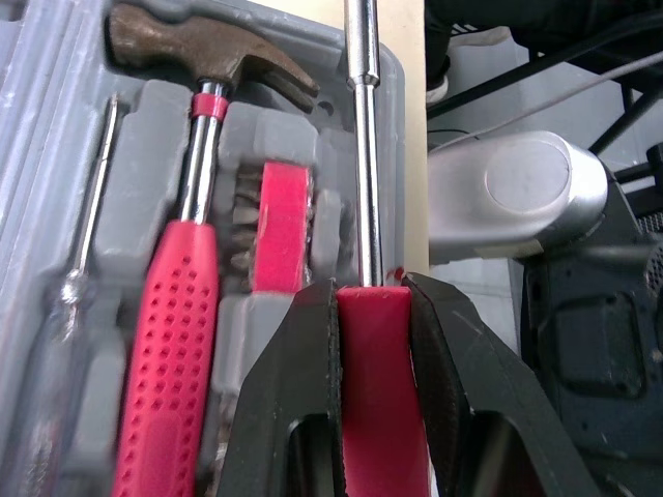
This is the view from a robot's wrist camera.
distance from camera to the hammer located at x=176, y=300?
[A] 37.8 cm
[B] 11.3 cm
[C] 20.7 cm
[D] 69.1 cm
[B]
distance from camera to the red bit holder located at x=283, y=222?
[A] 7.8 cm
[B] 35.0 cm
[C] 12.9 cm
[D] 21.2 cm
[C]
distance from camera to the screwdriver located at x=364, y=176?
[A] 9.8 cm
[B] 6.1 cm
[A]
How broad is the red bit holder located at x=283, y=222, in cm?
1.6 cm
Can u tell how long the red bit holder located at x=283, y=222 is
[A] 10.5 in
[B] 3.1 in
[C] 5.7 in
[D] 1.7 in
[D]
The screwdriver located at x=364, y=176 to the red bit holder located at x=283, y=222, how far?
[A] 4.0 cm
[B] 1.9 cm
[A]
